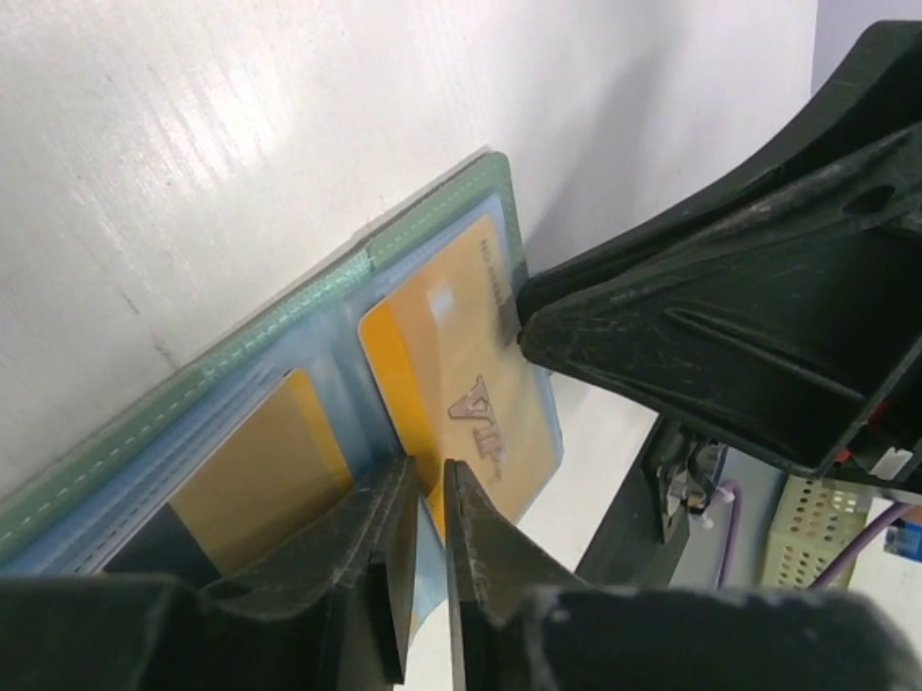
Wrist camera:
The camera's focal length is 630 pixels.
### The yellow card at x=278, y=472 is to the right of the end effector, true?
Nope

### I'd like the distance from the camera to the yellow card at x=278, y=472.
4.6 in

